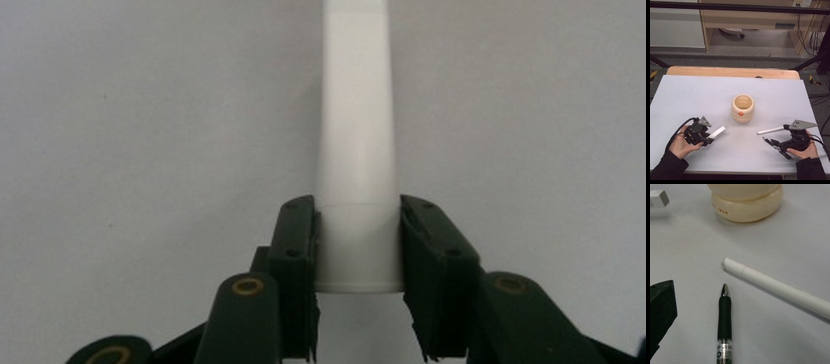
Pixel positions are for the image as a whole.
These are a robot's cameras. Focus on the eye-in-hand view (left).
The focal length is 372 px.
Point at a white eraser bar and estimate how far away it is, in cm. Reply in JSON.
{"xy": [354, 128], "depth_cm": 8.3}
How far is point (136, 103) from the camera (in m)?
0.14
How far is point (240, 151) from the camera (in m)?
0.13
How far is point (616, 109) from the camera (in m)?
0.15
